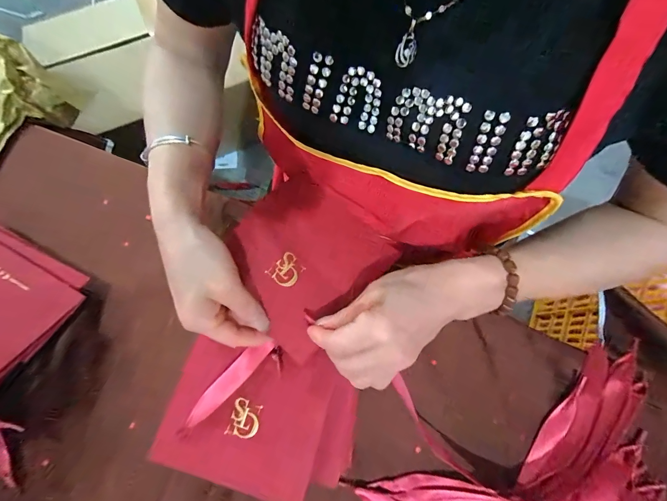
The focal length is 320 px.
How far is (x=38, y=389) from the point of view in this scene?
1.027 ft

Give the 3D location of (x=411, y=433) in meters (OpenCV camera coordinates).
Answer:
(0.075, 0.177, 0.308)

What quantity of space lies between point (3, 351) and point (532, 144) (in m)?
0.461

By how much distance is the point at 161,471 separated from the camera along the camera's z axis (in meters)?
0.299

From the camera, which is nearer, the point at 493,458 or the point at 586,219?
the point at 586,219

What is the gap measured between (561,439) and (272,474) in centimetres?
26.7

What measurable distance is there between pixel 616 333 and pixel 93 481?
2.389 feet

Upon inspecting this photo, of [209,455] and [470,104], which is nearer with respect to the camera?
[470,104]

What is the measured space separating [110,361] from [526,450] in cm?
42.1

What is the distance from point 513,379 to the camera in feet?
1.054

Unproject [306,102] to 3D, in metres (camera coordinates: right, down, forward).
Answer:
(-0.016, -0.088, 0.190)

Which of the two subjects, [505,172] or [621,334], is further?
[621,334]

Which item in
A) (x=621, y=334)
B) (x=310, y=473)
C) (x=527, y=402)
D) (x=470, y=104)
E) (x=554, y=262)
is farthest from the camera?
(x=621, y=334)

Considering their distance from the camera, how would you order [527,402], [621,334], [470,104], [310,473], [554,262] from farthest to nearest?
[621,334]
[527,402]
[310,473]
[554,262]
[470,104]

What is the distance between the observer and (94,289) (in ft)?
1.105

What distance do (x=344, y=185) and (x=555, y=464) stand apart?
322 mm

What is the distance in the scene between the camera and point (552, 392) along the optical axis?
1.026 feet

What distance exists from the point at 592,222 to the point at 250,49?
27.2 centimetres

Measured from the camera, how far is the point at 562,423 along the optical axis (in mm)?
301

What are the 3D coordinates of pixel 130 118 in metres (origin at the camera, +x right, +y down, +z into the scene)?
(-0.454, -0.293, 0.709)

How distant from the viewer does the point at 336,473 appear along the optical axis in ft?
0.904

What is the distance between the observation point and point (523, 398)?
1.032ft

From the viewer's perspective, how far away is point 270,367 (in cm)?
28.7
